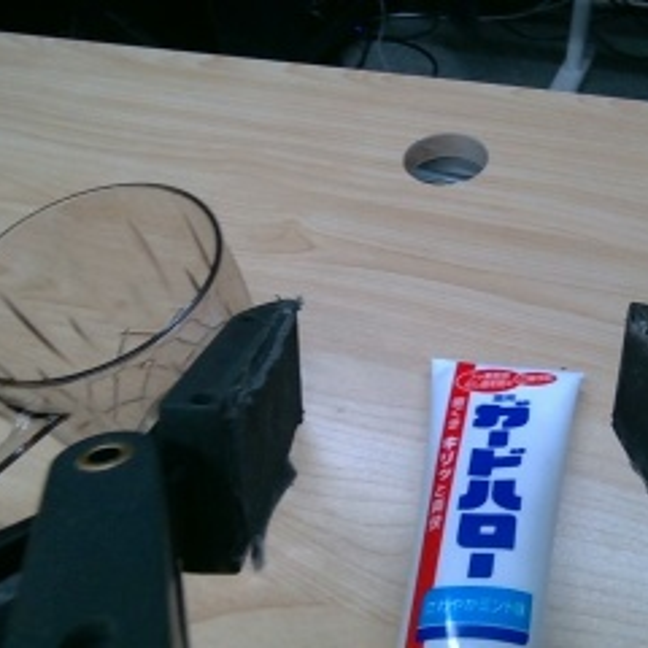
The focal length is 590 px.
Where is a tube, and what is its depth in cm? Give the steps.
Pixel: (490, 508)
Opposite edges: (426, 501), (555, 516)
Size in the image = sqrt((555 - 426)^2 + (516 - 501)^2) = 130 px
True size ≈ 4.1 cm
Distance from the camera = focal length * true size / size in the image = 590 * 4.1 / 130 = 18.6 cm
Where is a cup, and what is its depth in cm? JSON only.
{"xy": [79, 325], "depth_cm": 21.0}
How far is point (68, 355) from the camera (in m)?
0.207
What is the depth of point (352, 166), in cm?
34.8
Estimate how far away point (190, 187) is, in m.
0.350
